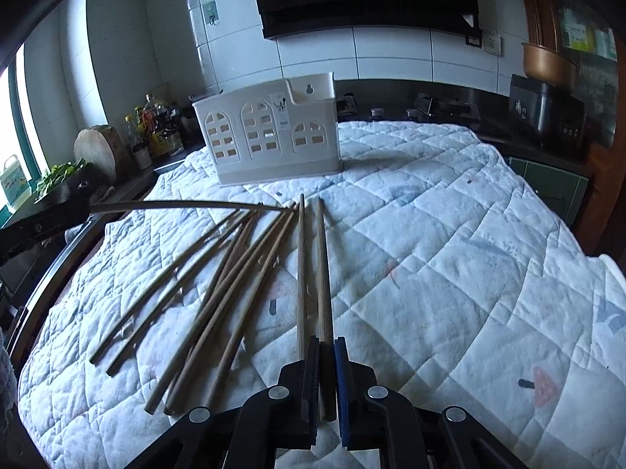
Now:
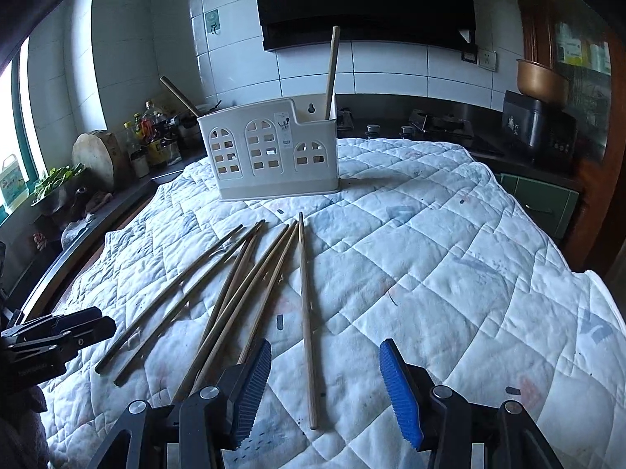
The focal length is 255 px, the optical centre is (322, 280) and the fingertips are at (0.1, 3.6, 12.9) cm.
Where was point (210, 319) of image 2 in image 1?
[201, 305]
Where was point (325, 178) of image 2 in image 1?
[325, 158]
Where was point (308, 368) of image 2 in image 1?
[300, 357]
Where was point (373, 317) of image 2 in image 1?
[374, 300]
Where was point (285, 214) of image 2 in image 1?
[284, 196]
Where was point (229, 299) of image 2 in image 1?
[221, 283]
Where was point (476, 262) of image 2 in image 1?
[485, 243]
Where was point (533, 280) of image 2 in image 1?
[546, 263]
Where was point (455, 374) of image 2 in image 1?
[463, 364]
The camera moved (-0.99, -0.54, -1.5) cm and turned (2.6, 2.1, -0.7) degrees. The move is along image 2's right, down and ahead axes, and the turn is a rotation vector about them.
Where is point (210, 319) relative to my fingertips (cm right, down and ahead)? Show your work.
In image 1: (201, 305)
Lens distortion: too large to triangulate
Depth ≈ 19.4 cm
Right of the camera ≈ -9.2 cm
Down from the camera ≈ 3.2 cm
Offset = (right, down, depth) - fingertips = (-9.2, 3.2, 19.4) - (0.1, 3.6, 12.9) = (-9.3, -0.4, 6.5) cm
Between the fingers? no
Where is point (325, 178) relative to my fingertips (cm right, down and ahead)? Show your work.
In image 1: (325, 158)
Lens distortion: small
Corrected for the turn = (325, 158) rotated by (-2.6, -2.1, 0.7) degrees = (317, 172)
Parallax in x = 317 - 325 = -8 px, too small to triangulate
Depth ≈ 33.1 cm
Right of the camera ≈ 0.3 cm
Down from the camera ≈ -14.2 cm
Offset = (right, down, depth) - fingertips = (0.3, -14.2, 33.1) - (0.1, 3.6, 12.9) = (0.2, -17.8, 20.2) cm
Between the fingers? no
